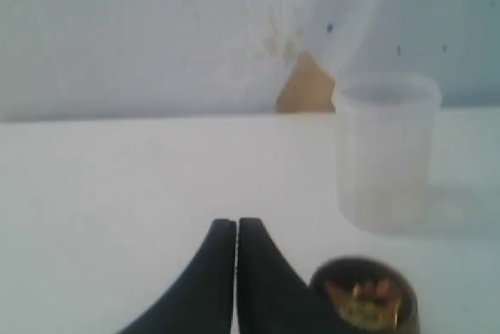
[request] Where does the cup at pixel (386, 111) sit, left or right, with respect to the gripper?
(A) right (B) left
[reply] A
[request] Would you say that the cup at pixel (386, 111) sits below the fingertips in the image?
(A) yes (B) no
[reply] B
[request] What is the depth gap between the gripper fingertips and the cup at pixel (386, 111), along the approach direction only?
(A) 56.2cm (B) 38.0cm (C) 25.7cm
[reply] C
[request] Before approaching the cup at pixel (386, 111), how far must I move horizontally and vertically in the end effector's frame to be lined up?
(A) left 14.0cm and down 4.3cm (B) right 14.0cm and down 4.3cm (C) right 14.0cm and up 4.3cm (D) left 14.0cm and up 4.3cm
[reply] B
